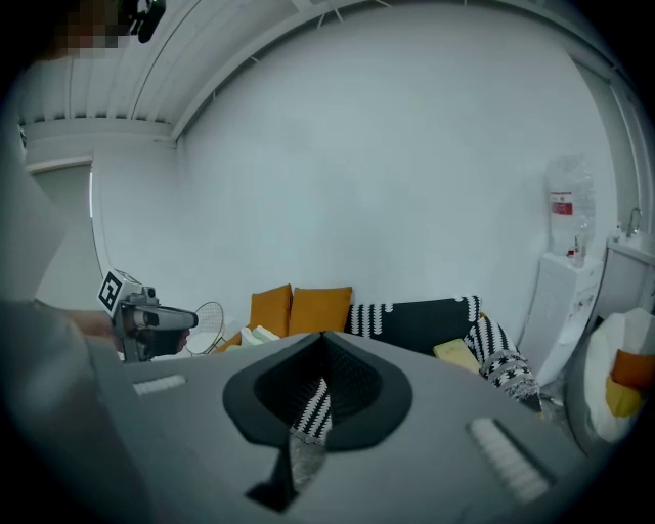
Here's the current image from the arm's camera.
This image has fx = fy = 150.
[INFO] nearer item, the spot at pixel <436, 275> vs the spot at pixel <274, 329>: The spot at pixel <436, 275>.
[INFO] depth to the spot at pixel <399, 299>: 91.4cm.
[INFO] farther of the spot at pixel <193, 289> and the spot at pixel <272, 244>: The spot at pixel <193, 289>.
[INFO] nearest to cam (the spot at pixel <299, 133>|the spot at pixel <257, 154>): The spot at pixel <299, 133>.
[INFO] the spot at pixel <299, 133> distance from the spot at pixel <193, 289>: 216.5cm.
